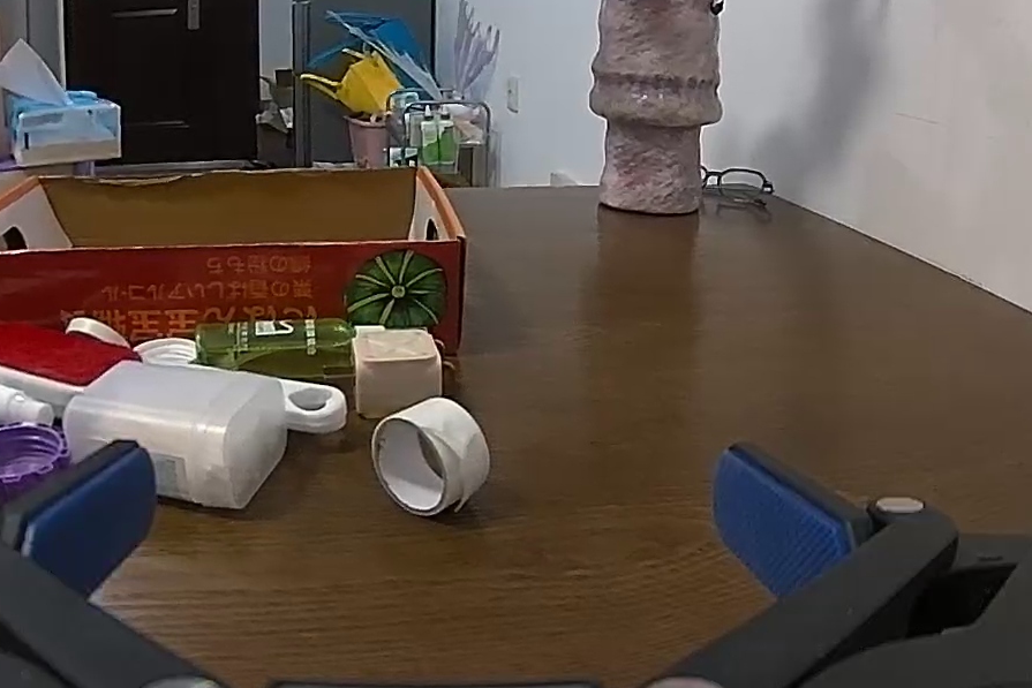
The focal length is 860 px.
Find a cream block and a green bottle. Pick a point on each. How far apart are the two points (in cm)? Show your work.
Cream block: pixel (394, 371), depth: about 41.3 cm
Green bottle: pixel (275, 344), depth: about 44.4 cm
Gap in the image plane: about 6.5 cm
Depth gap = 44.4 - 41.3 = 3.1 cm
Total distance = sqrt(gap in the image plane^2 + depth gap^2) = sqrt(6.5^2 + 3.1^2) = 7.2 cm
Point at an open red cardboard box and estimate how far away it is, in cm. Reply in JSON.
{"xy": [204, 276], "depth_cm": 46.7}
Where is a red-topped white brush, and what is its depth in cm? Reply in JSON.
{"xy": [38, 346], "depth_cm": 42.0}
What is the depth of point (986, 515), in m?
0.314
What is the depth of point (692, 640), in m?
0.261
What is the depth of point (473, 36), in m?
2.609
